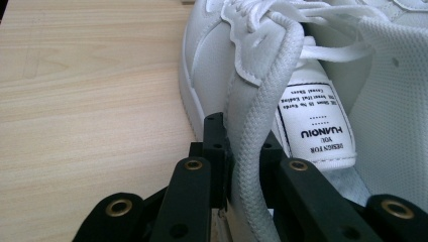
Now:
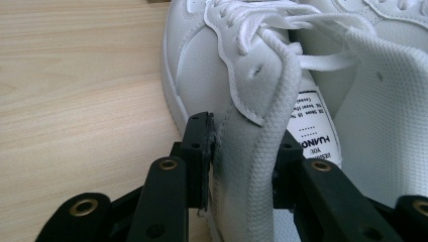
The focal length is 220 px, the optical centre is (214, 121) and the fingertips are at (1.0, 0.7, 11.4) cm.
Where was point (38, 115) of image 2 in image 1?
[85, 89]
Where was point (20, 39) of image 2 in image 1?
[74, 29]
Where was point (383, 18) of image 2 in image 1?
[406, 11]
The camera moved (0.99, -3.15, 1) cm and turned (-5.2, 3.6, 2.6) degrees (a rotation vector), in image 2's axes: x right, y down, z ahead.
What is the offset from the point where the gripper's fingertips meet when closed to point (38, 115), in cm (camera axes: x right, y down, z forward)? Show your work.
Match in image 1: (85, 89)
Lens distortion: small
Corrected for the turn = (85, 89) rotated by (5.2, -3.6, -2.6) degrees = (61, 73)
Shift in y = 73 − 115 = -42 px
Pixels from centre = 73 − 121 = -48 px
Depth = (focal length × move down − pixels from centre × move ahead) / shift = (220 × (-3.15) − (-48) × 1) / (-42) = (-693 − (-48)) / (-42) = -645 / (-42) = 15.4 cm
Right of the camera = (x − centre x) × depth / focal length = (38 − 214) × 15.4 / 220 = -12.3 cm
Down from the camera = (y − centre y) × depth / focal length = (115 − 121) × 15.4 / 220 = -0.4 cm
From the fingertips = (right, down, depth) − fingertips = (-12.3, -0.4, 15.4) − (1.0, 0.7, 11.4) = (-13.3, -1.1, 4.0) cm
If I closed now, would that point be between the fingertips? no
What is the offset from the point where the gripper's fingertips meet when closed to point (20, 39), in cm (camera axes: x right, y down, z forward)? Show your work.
Match in image 1: (74, 29)
Lens distortion: small
Corrected for the turn = (74, 29) rotated by (5.2, -3.6, -2.6) degrees = (42, 7)
Shift in y = 7 − 39 = -32 px
Pixels from centre = 7 − 121 = -114 px
Depth = (focal length × move down − pixels from centre × move ahead) / shift = (220 × (-3.15) − (-114) × 1) / (-32) = (-693 − (-114)) / (-32) = -579 / (-32) = 18.1 cm
Right of the camera = (x − centre x) × depth / focal length = (20 − 214) × 18.1 / 220 = -16.0 cm
Down from the camera = (y − centre y) × depth / focal length = (39 − 121) × 18.1 / 220 = -6.7 cm
From the fingertips = (right, down, depth) − fingertips = (-16.0, -6.7, 18.1) − (1.0, 0.7, 11.4) = (-17.0, -7.4, 6.7) cm
If I closed now, would that point be between the fingertips? no
